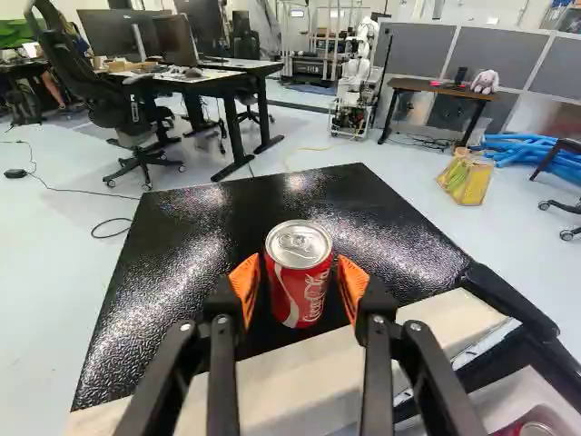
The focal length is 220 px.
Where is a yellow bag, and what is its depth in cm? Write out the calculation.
Location: (466, 179)
Opposite edges: (446, 168), (487, 189)
Apparent size = sqrt((487 - 446)^2 + (189 - 168)^2) = 46 px
Actual size: about 38.7 cm
Distance from the camera = focal length * actual size / apparent size = 220 * 38.7 / 46 = 185.1 cm
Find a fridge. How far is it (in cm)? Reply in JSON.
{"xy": [181, 272], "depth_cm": 27.4}
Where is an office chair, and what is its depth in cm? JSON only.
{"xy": [136, 136], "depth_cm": 164.2}
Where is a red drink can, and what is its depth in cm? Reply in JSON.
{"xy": [299, 283], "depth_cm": 17.2}
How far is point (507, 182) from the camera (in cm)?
210.0
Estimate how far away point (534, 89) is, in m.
2.25
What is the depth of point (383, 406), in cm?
8.3
